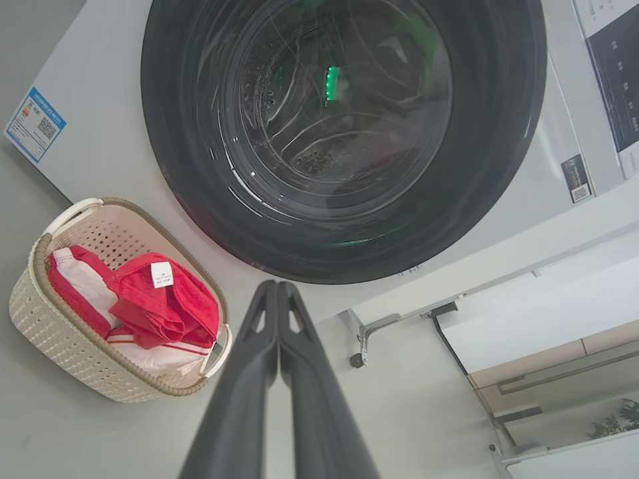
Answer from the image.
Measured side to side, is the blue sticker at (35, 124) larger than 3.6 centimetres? Yes.
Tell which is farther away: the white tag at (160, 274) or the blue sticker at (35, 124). The blue sticker.
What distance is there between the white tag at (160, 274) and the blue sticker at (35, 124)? Approx. 0.367 metres.
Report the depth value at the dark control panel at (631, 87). Approx. 0.367 metres.
